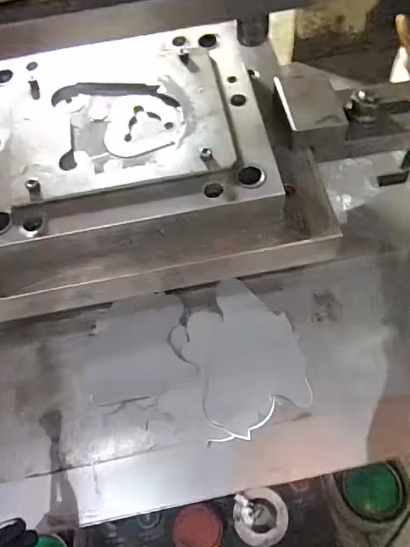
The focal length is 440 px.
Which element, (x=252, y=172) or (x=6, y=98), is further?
(x=6, y=98)

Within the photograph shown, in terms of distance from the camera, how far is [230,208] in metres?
0.46

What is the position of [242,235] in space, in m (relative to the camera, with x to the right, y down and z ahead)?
(0.041, -0.040, 0.483)

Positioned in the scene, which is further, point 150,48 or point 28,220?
point 150,48

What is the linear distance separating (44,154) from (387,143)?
398mm

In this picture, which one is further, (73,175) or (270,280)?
(270,280)

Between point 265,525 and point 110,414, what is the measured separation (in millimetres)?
241

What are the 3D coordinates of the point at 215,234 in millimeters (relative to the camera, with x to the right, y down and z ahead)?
(11, -41, 476)

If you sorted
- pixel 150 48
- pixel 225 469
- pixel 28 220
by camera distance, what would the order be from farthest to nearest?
pixel 150 48 → pixel 225 469 → pixel 28 220

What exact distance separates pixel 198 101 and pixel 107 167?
130 mm

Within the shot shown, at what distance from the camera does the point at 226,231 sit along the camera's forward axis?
476 millimetres

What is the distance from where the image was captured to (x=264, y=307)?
1.951 feet

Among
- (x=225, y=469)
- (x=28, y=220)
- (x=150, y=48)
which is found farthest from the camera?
(x=150, y=48)

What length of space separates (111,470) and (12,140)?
0.40 metres

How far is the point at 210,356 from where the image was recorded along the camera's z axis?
1.809 ft

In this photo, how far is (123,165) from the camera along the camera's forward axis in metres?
0.49

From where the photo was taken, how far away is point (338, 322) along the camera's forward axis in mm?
590

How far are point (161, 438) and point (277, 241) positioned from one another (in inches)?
10.77

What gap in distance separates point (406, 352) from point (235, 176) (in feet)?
1.05

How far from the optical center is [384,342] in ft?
1.87

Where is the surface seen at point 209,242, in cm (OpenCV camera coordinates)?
(0.5, -3.3, 48.2)

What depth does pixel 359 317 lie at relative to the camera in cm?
59.2

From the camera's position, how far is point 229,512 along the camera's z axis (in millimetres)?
553
